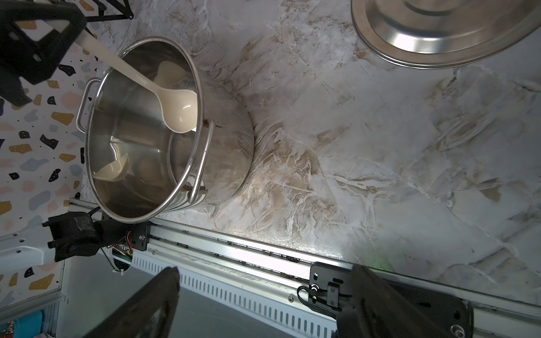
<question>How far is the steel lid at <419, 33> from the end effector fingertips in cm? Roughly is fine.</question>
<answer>approx. 38 centimetres</answer>
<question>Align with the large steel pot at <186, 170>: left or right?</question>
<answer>left</answer>
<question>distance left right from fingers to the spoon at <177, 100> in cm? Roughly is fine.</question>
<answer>left by 16 centimetres</answer>
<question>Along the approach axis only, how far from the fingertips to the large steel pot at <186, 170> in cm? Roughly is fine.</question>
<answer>approx. 14 centimetres</answer>
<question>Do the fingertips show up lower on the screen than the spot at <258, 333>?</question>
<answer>no</answer>
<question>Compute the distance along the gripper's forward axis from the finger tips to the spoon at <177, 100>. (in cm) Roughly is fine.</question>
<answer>approx. 29 centimetres</answer>
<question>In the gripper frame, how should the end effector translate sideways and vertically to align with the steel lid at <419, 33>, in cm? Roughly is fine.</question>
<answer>right by 23 centimetres / up by 13 centimetres</answer>
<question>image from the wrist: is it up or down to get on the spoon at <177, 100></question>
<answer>up</answer>
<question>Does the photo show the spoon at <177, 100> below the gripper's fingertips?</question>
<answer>no</answer>
